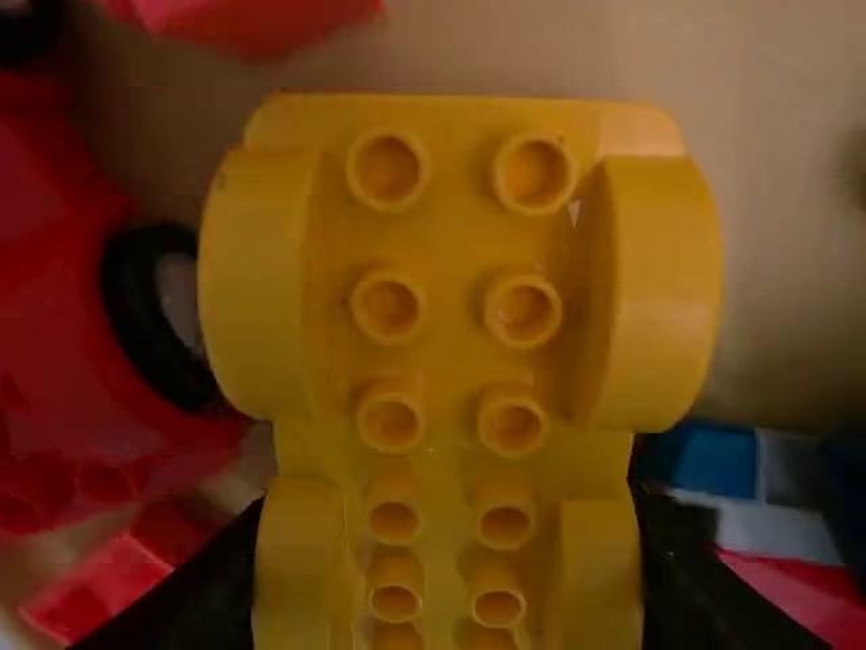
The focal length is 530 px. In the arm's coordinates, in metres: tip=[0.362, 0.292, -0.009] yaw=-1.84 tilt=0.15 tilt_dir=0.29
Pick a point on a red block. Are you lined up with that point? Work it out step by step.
Red block: at (164, 535)
Going straight down, the gripper lands at: (447, 521)
Offset right in the picture: about -0.053 m
Offset up in the picture: about -0.004 m
Picture right, in the arm's axes = (cos(yaw), sin(yaw)) = (cos(-1.84), sin(-1.84)) = (-0.266, -0.964)
Picture up, in the arm's axes = (-sin(yaw), cos(yaw)) = (0.964, -0.266)
Move = offset right * picture right + offset up * picture up = -0.053 * (-0.266, -0.964) + (-0.004) * (0.964, -0.266) = (0.010, 0.052) m
Target = tip + move = (0.362, 0.292) + (0.010, 0.052) = (0.372, 0.344) m
Length of the move = sqrt(0.010^2 + 0.052^2) = 0.053 m
Lined up (within 0.02 m)? 0.053 >= 0.02, so no
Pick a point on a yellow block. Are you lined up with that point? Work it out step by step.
Yellow block: at (462, 291)
Going straight down, the gripper lands at: (447, 521)
Offset right in the picture: about 0.004 m
Offset up in the picture: about 0.046 m
Picture right, in the arm's axes = (cos(yaw), sin(yaw)) = (cos(-1.84), sin(-1.84)) = (-0.266, -0.964)
Picture up, in the arm's axes = (-sin(yaw), cos(yaw)) = (0.964, -0.266)
Move = offset right * picture right + offset up * picture up = 0.004 * (-0.266, -0.964) + 0.046 * (0.964, -0.266) = (0.043, -0.016) m
Target = tip + move = (0.362, 0.292) + (0.043, -0.016) = (0.405, 0.276) m
Length of the move = sqrt(0.043^2 + (-0.016)^2) = 0.046 m
Lined up (within 0.02 m)? 0.046 >= 0.02, so no
